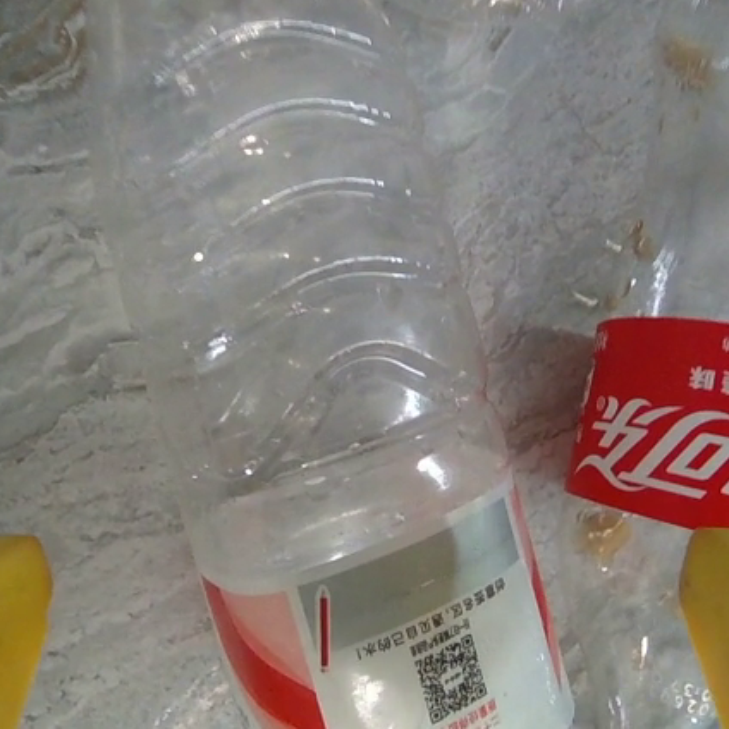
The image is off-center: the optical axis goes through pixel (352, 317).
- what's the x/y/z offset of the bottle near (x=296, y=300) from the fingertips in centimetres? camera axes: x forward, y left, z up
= (7.7, 1.5, 3.9)
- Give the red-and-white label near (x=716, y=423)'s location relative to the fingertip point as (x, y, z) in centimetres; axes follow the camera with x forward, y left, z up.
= (5.0, -7.6, 1.2)
